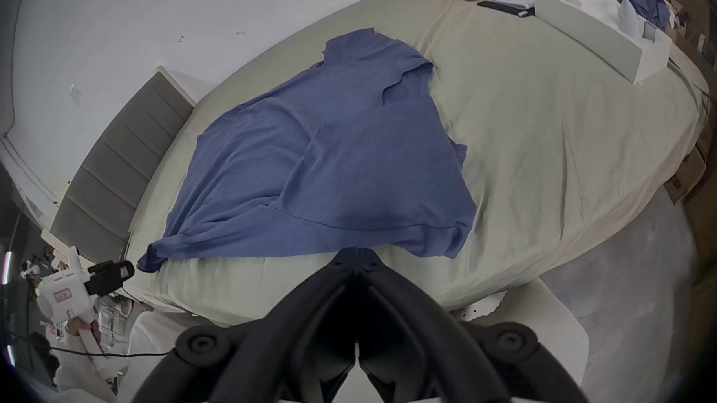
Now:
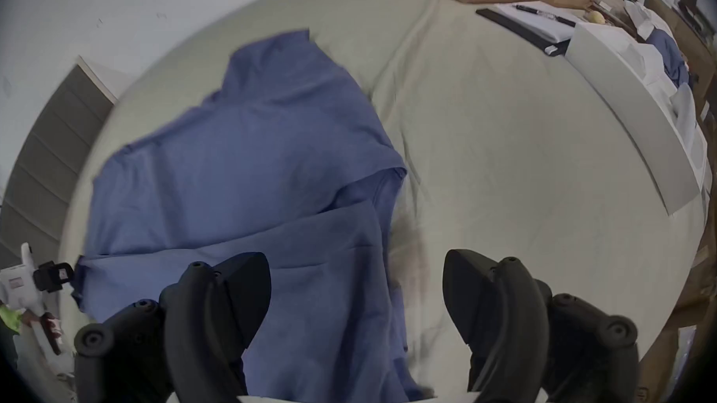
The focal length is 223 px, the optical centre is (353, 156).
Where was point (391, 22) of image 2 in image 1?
[423, 18]
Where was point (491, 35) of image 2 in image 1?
[483, 15]
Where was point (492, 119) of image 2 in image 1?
[477, 48]
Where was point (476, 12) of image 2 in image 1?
[477, 4]
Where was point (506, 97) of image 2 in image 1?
[486, 39]
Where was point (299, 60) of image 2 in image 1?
[372, 41]
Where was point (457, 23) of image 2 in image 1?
[462, 12]
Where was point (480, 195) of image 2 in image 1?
[470, 71]
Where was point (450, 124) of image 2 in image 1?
[454, 52]
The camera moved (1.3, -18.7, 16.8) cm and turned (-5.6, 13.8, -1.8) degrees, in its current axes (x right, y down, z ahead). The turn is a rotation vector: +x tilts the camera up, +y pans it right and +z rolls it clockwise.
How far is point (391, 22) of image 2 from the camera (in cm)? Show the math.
Same point in image 1: (423, 18)
Lens distortion: too large to triangulate
Estimated depth: about 31.3 cm
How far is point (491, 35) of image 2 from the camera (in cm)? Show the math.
Same point in image 1: (483, 15)
Lens distortion: too large to triangulate
Estimated depth: about 25.7 cm
